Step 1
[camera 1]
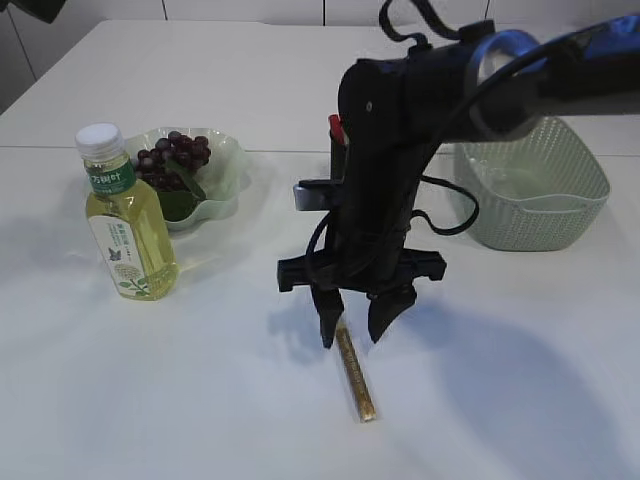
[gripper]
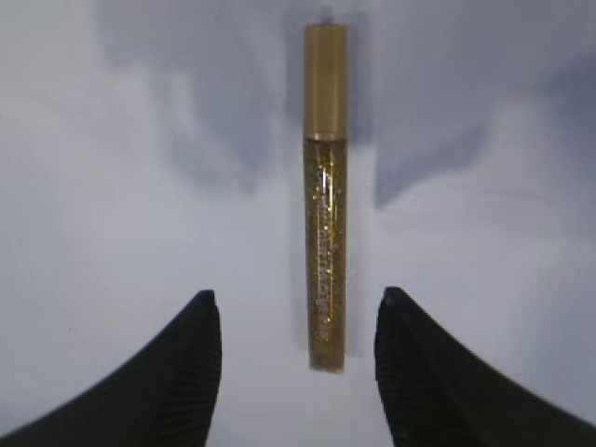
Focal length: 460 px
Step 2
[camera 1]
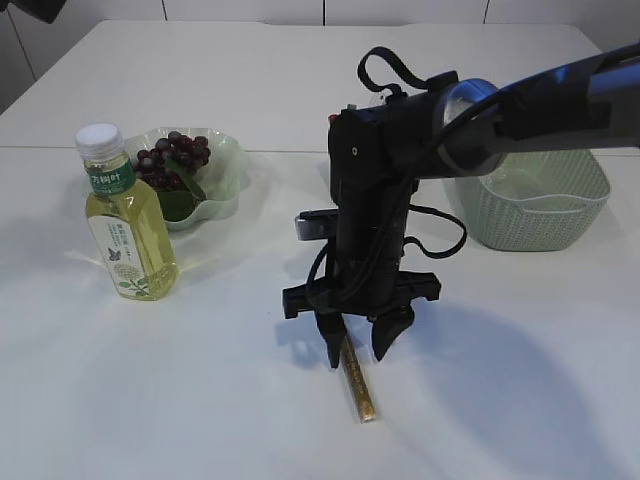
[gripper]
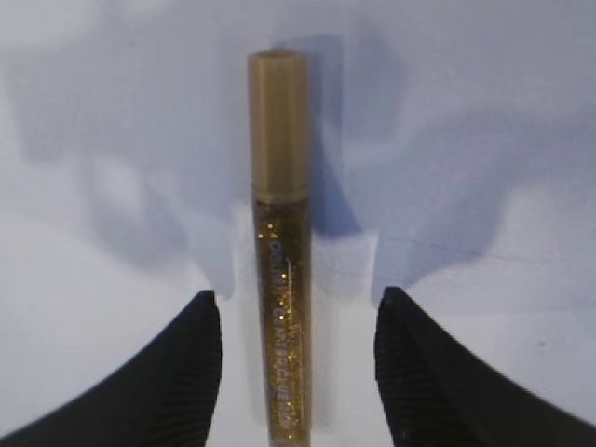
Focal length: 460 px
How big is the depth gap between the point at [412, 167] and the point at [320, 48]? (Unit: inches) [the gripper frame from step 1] roughly 0.8 inches
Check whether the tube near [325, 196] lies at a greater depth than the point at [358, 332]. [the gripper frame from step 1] no
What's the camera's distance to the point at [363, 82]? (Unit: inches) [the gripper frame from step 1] roughly 5.7 inches
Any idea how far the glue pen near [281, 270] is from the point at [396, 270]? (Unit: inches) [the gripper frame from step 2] roughly 1.3 inches
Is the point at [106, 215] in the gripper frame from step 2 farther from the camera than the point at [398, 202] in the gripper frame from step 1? no
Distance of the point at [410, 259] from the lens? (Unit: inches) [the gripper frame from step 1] roughly 6.6 inches
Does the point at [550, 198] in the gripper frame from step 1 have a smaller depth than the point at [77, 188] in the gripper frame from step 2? no
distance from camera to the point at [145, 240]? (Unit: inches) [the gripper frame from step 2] roughly 5.1 inches
